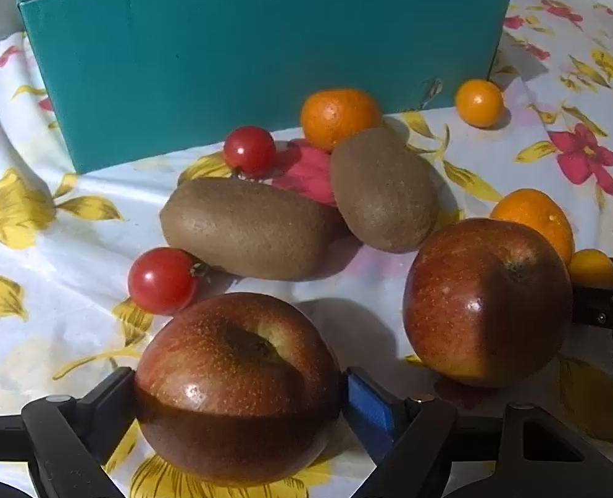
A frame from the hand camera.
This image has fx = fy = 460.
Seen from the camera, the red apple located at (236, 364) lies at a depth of 4.8 in.
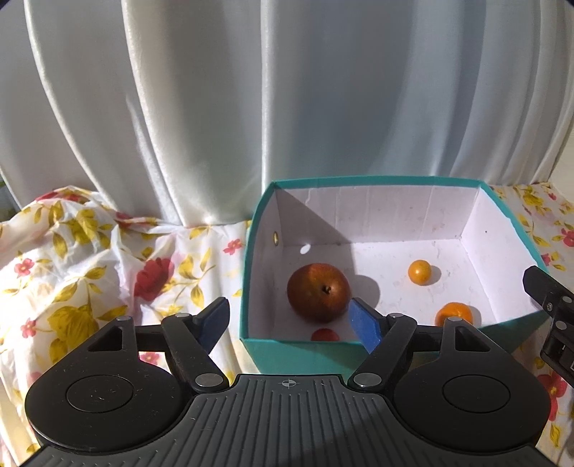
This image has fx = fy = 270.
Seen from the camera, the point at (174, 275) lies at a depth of 14.3 in.
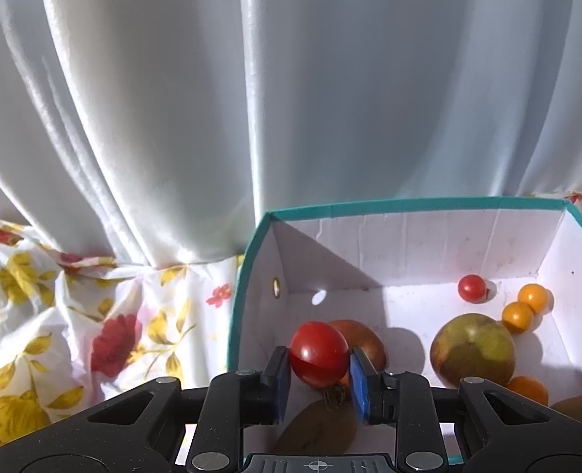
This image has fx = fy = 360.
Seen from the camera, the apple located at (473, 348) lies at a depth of 9.1 in.
